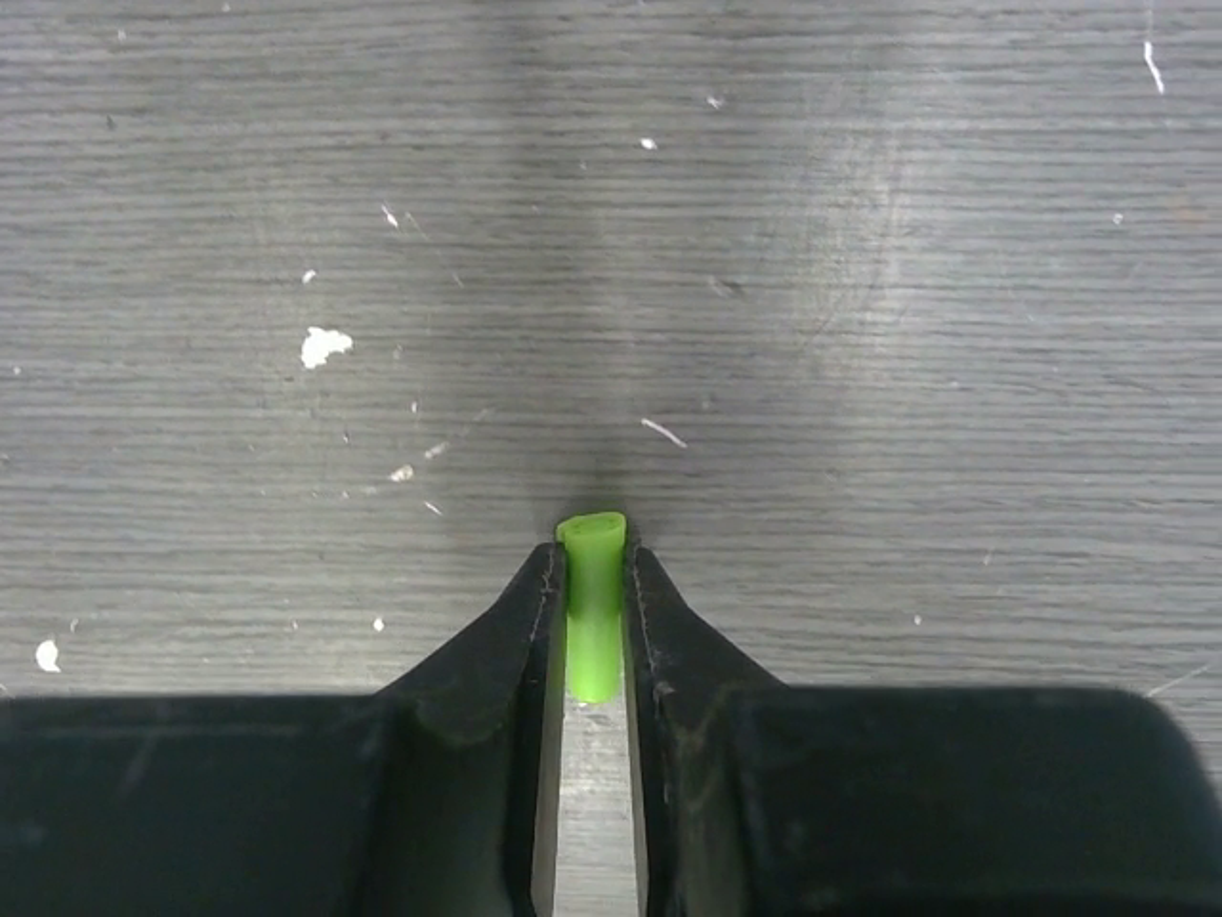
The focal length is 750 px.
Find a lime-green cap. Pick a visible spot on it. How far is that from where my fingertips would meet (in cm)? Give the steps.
Where the fingertips would meet: pixel (589, 557), depth ≈ 14.9 cm
Lime-green cap: pixel (592, 539), depth ≈ 14.2 cm
Ahead = object depth − fingertip depth = 14.2 − 14.9 = -0.7 cm
Right of the fingertips ≈ 0.1 cm
Down from the fingertips ≈ -0.4 cm
Straight-line distance = √(ahead² + right² + down²) = √((-0.7)² + 0.1² + (-0.4)²) = 0.8 cm
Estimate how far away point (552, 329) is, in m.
0.134
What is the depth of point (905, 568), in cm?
15.4
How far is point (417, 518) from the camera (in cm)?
15.2
